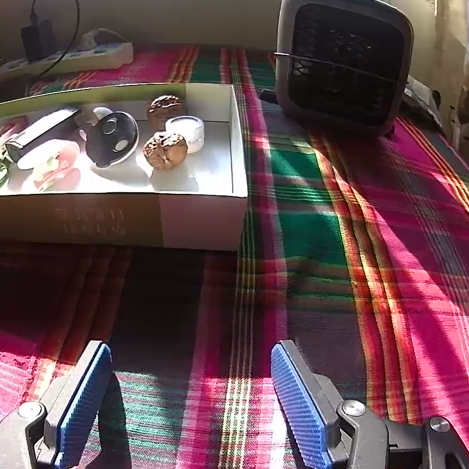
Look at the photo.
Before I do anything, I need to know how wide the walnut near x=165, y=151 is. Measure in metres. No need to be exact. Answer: 0.03 m
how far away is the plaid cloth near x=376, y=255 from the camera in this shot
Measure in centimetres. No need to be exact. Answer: 16 cm
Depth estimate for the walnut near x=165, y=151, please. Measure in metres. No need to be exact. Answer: 0.18 m
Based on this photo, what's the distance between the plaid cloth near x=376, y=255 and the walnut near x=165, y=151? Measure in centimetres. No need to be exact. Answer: 14 cm
